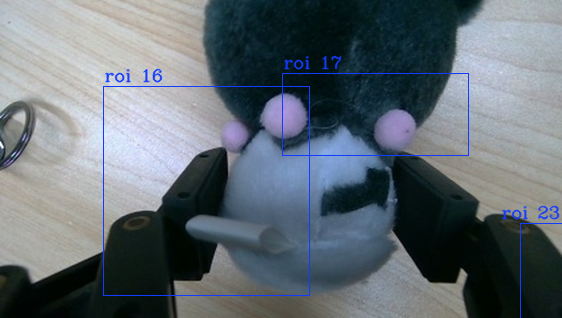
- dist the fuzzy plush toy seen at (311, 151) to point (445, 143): 8 cm
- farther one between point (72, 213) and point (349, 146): Point (72, 213)
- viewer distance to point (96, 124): 12 cm
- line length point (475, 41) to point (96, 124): 15 cm
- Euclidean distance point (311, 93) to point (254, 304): 10 cm
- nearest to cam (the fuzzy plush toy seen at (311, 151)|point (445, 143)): The fuzzy plush toy seen at (311, 151)
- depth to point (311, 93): 6 cm
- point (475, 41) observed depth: 11 cm
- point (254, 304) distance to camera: 13 cm
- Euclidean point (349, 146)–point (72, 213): 13 cm
